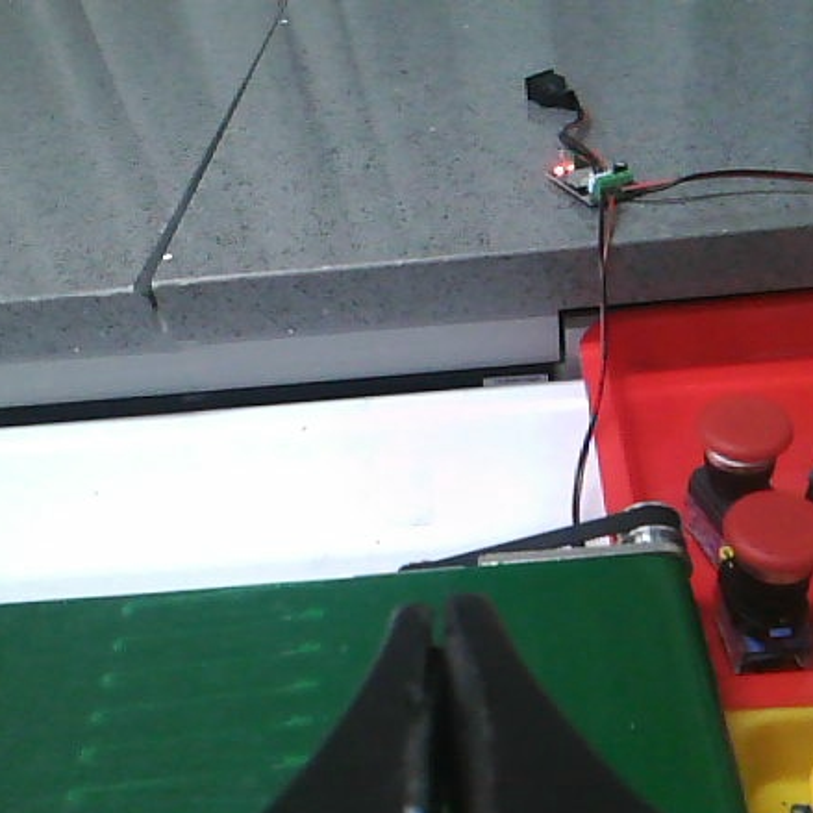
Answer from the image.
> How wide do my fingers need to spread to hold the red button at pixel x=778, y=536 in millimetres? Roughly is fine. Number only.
35
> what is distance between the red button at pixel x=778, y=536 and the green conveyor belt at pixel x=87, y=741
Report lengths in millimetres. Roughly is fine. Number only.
251
